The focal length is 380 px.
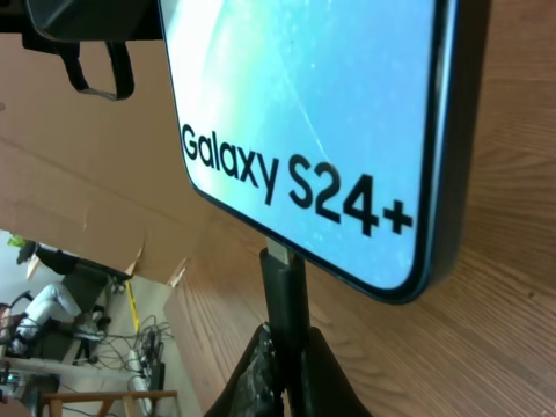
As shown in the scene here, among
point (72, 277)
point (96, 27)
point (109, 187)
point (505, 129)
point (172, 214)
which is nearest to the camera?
point (96, 27)

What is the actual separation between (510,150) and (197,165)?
1.367 feet

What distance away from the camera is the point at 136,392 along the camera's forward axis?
207.3 centimetres

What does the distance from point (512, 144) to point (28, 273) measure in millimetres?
3710

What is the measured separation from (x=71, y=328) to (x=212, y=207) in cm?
302.7

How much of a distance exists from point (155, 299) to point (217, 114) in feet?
9.67

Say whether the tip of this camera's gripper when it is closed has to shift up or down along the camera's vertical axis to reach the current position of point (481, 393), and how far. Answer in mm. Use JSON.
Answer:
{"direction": "down", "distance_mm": 132}

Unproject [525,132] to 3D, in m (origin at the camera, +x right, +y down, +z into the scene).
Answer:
(0.271, -0.083, 0.393)

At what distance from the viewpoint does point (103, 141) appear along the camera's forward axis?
2.331 ft

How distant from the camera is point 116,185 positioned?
74.4cm

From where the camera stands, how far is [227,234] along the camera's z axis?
0.79m

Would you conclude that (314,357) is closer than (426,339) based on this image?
Yes

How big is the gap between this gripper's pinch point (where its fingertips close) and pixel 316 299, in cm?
44.4

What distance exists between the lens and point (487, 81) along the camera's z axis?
1.499ft

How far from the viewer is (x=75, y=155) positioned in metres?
0.70

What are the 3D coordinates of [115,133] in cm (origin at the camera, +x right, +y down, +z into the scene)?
(-30.3, -14.0, 71.6)

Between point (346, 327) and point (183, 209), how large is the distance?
0.48m

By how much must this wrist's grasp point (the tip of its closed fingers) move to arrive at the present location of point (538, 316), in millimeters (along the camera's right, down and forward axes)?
(224, 61, 222)

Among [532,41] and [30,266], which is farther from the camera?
[30,266]

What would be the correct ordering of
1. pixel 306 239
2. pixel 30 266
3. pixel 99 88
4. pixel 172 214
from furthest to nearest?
pixel 30 266
pixel 172 214
pixel 99 88
pixel 306 239

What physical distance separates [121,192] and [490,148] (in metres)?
0.65

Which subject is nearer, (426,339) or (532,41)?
(426,339)

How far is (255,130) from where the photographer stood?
0.07m

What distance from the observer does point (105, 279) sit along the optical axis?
3.58 meters

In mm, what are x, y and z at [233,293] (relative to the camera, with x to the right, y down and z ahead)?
(-79, 153, 682)

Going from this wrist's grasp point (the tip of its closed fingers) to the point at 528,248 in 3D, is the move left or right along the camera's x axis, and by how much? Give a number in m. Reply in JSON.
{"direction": "right", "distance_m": 0.235}

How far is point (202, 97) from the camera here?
0.08 meters
